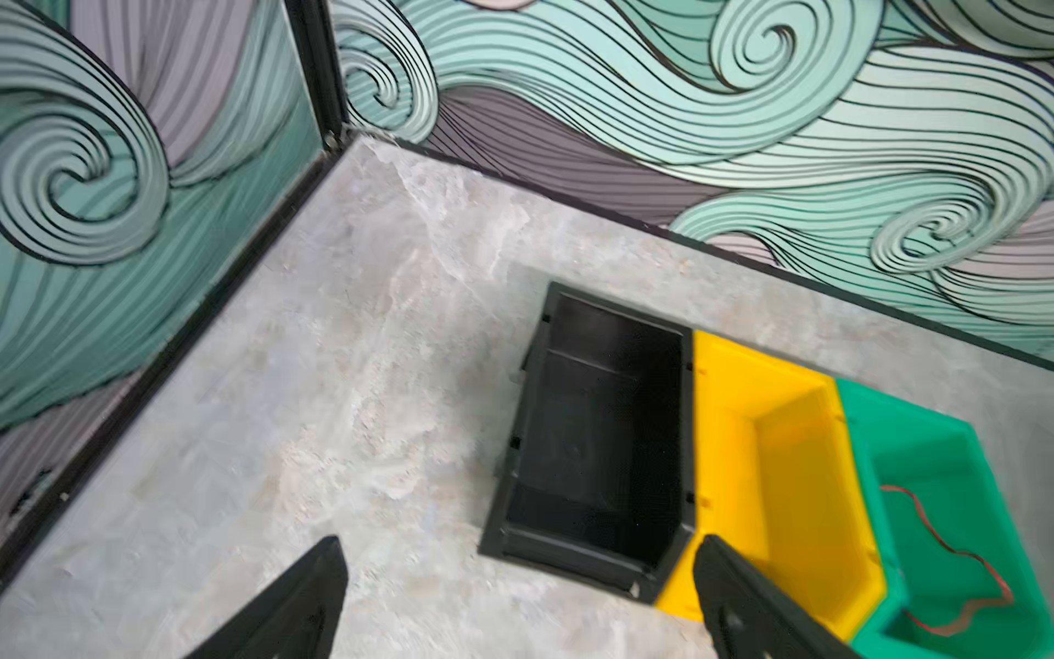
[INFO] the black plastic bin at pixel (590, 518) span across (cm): 11.9
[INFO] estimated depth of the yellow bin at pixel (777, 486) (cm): 30.7
